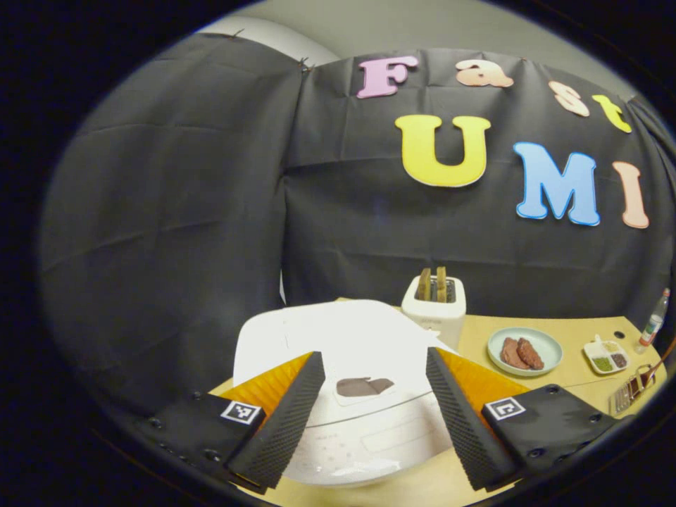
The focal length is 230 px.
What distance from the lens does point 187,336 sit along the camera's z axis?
0.660 m

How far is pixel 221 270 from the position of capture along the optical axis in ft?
2.620

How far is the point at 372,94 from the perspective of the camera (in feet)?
2.475

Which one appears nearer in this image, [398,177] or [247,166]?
[398,177]

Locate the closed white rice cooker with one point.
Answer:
[341,352]

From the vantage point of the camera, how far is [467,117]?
561mm

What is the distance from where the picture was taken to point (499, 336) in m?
0.457

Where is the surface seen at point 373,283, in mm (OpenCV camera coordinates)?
(137, 133, 863)

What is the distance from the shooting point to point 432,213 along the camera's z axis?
0.707 m

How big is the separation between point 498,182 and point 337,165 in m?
0.622

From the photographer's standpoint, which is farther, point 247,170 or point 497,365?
point 247,170

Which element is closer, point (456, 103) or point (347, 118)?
point (456, 103)

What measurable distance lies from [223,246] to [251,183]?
315 mm

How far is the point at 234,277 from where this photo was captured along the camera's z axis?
85.2 centimetres

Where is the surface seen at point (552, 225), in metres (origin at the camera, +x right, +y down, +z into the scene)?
(0.684, -0.108, 0.474)

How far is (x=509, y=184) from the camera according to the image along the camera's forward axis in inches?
21.51

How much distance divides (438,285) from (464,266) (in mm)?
302

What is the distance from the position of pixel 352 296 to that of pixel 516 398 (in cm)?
88.2
